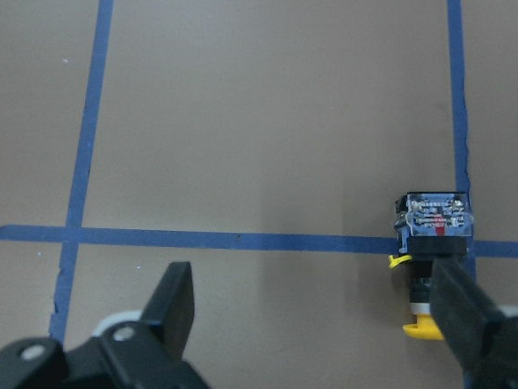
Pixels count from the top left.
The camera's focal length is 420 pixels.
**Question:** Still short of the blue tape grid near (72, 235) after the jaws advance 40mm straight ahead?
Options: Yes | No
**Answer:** Yes

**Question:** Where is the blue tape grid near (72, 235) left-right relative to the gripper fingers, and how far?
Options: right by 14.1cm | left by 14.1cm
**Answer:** left by 14.1cm

